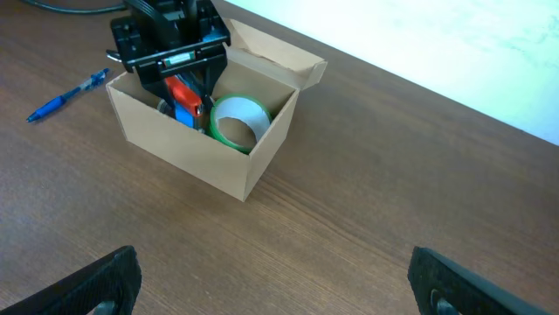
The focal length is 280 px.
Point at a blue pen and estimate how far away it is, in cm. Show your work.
Position in the image: (65, 96)
Edge pixels: (27, 121), (108, 72)
Size in pixels = sqrt((108 - 27)**2 + (121 - 72)**2) = 95 px
Physical size ~ 13.8 cm
Depth = focal length * physical size / size in pixels = 280 * 13.8 / 95 = 40.7 cm
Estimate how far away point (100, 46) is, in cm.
51.4
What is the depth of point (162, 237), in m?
0.332
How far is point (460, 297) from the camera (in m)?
0.070
